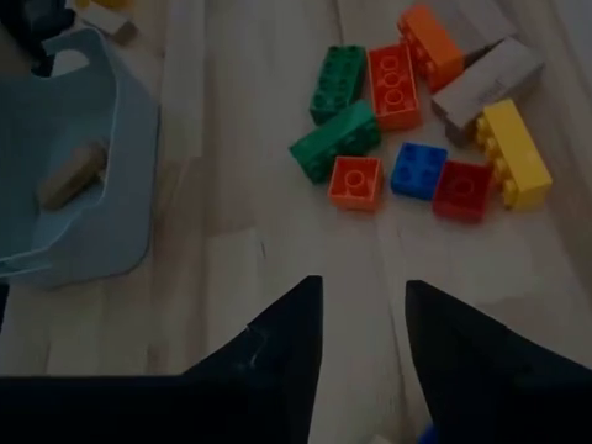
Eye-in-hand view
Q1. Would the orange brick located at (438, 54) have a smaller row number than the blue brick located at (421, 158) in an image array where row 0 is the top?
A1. yes

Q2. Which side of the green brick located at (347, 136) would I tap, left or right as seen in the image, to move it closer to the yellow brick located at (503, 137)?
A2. left

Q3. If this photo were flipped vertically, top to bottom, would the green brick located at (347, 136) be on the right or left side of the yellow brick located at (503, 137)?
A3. left

